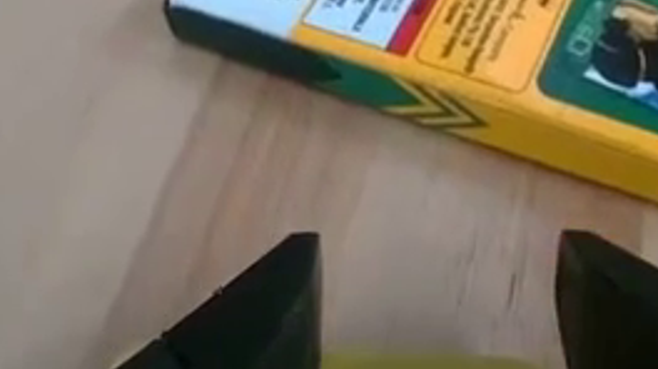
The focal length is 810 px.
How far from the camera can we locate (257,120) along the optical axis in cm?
13.8

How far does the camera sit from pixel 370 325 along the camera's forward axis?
119mm

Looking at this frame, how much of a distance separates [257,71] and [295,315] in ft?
0.22

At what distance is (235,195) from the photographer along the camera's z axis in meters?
0.13

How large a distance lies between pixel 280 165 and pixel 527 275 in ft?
0.14

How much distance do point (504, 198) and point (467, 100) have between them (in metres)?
0.02

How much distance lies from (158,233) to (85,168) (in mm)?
18

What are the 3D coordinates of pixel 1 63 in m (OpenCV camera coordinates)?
(-0.059, -0.022, 0.148)

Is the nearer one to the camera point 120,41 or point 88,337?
point 88,337

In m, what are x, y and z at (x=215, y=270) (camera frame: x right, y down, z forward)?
(-0.017, 0.013, 0.124)

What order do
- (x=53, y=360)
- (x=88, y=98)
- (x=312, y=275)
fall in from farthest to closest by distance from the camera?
(x=88, y=98)
(x=53, y=360)
(x=312, y=275)

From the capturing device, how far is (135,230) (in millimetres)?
129

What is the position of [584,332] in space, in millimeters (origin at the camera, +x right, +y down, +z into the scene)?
(33, 19, 104)

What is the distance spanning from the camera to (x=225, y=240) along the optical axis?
0.13m

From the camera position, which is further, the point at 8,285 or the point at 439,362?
the point at 8,285

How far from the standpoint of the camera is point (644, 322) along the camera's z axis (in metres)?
0.08

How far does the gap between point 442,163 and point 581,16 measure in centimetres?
3.4

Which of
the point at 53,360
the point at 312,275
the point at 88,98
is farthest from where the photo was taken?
the point at 88,98

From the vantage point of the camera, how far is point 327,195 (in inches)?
5.12

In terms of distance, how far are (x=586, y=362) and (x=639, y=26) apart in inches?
2.34

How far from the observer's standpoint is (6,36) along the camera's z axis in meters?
0.15

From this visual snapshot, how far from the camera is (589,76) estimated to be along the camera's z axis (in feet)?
0.41

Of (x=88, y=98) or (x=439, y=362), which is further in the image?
(x=88, y=98)
